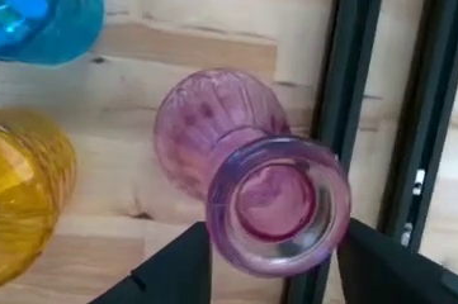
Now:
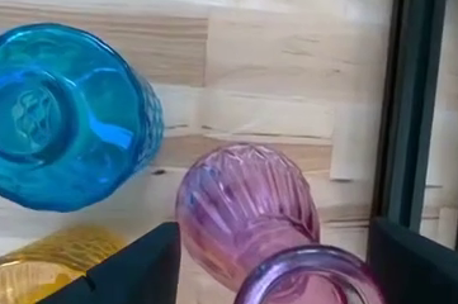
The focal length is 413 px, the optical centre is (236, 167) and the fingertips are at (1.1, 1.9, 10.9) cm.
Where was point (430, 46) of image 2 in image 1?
out of view
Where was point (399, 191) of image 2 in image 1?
[337, 102]
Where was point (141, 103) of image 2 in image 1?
out of view
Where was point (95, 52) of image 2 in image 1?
out of view
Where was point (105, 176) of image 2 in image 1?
[13, 27]
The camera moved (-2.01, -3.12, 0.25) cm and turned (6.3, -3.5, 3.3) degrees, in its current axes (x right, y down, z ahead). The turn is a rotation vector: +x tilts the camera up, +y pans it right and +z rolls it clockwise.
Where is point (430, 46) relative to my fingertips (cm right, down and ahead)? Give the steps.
Same point in image 1: out of view, so can't triangulate
Depth ≈ 21.6 cm
Right of the camera = (x - centre x) · depth / focal length = (430 - 236) · 21.6 / 413 = 10.1 cm
Down from the camera = (y - centre y) · depth / focal length = (46 - 167) · 21.6 / 413 = -6.3 cm
Offset = (right, down, depth) - fingertips = (10.1, -6.3, 21.6) - (1.1, 1.9, 10.9) = (9.0, -8.2, 10.7) cm
Would the fingertips close on that exact spot? no
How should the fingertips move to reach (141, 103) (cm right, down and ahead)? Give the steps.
Same point in image 1: out of view, so can't triangulate
Depth ≈ 14.0 cm
Right of the camera = (x - centre x) · depth / focal length = (141 - 236) · 14.0 / 413 = -3.2 cm
Down from the camera = (y - centre y) · depth / focal length = (103 - 167) · 14.0 / 413 = -2.2 cm
Offset = (right, down, depth) - fingertips = (-3.2, -2.2, 14.0) - (1.1, 1.9, 10.9) = (-4.3, -4.1, 3.1) cm
Would the fingertips close on that exact spot? no
